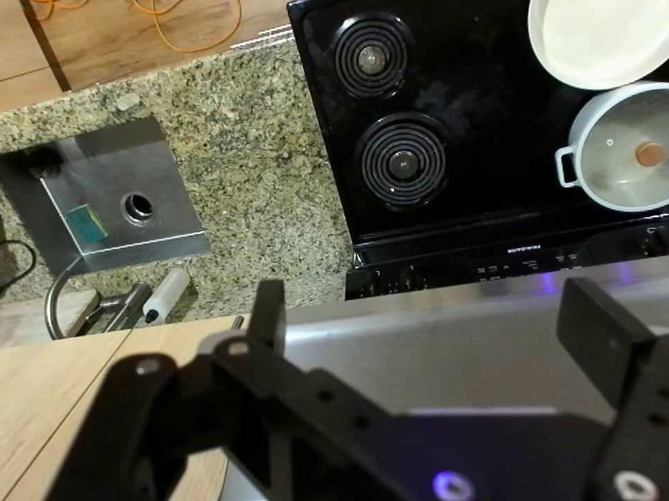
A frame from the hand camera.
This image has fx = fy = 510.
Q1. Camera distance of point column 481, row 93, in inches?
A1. 41.7

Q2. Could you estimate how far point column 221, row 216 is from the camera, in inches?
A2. 52.1

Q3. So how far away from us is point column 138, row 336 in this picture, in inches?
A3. 29.6

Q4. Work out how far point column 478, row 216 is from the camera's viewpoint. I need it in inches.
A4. 46.4

